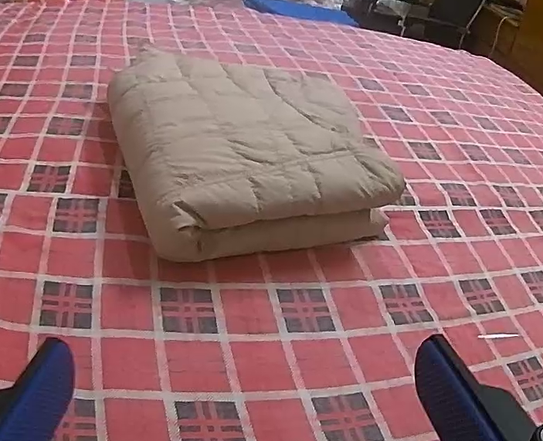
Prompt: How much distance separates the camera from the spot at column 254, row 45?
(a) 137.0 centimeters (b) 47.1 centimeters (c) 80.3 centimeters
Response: c

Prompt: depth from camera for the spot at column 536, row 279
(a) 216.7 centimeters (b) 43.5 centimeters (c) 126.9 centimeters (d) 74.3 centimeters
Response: b

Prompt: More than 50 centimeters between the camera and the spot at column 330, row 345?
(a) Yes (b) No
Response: b

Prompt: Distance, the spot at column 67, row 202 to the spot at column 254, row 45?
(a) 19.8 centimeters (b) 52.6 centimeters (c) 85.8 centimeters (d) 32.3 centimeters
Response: b

